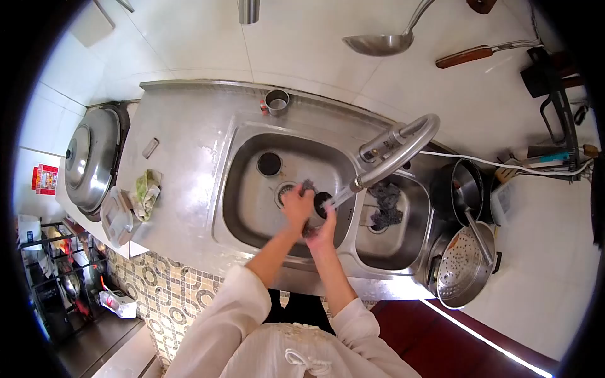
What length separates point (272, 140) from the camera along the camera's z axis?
67.8 centimetres

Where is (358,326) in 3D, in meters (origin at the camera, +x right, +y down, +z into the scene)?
(0.096, 0.252, 0.322)

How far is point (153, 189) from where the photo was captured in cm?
46.9

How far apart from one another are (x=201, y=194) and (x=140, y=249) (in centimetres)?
63.7

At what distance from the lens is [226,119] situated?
52.9cm

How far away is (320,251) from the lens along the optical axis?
1.409 ft

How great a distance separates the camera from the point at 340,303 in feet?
1.233

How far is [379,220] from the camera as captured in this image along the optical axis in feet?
2.413

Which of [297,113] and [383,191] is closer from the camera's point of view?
[297,113]

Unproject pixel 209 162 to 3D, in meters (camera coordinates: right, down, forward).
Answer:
(-0.305, -0.116, 0.526)

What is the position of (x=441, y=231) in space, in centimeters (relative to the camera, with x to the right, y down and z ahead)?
(51.5, 12.0, 63.5)

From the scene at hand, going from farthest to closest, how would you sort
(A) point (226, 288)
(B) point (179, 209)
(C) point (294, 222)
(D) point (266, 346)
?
(B) point (179, 209) > (C) point (294, 222) > (A) point (226, 288) > (D) point (266, 346)

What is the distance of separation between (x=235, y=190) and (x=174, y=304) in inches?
55.56

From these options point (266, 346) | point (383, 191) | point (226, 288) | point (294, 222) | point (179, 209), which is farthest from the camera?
point (383, 191)

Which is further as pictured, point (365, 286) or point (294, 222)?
point (365, 286)

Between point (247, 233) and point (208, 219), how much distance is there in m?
0.214

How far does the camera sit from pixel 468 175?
569mm

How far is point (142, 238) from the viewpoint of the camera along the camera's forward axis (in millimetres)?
497

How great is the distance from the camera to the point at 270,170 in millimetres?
602

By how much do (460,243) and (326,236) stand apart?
629 millimetres

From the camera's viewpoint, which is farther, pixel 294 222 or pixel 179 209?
pixel 179 209

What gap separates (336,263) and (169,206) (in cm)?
53.7

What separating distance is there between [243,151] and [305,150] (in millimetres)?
229
